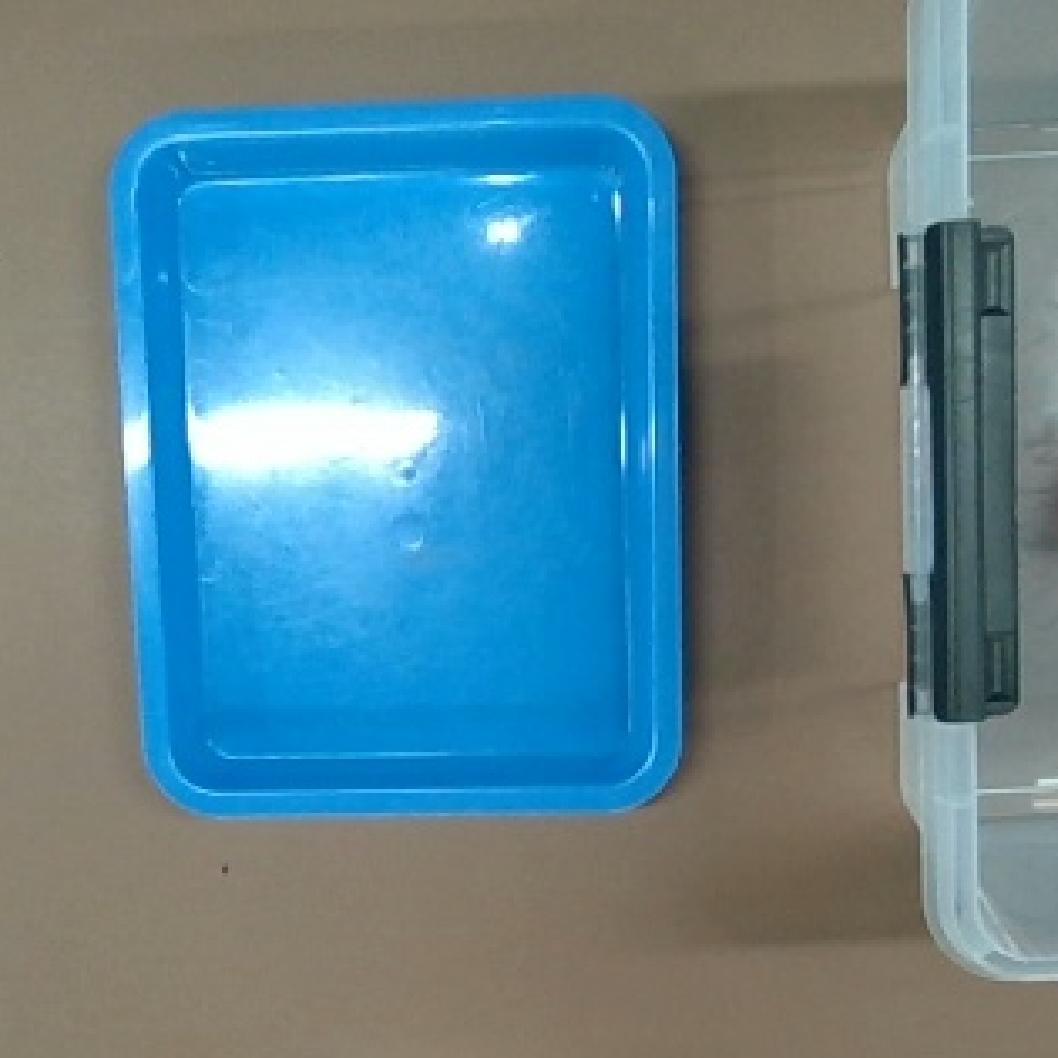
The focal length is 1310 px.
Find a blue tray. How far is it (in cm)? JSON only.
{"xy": [398, 314], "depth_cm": 63.5}
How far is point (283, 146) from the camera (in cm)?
61.1
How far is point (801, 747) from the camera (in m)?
0.661
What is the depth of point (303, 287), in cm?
63.5
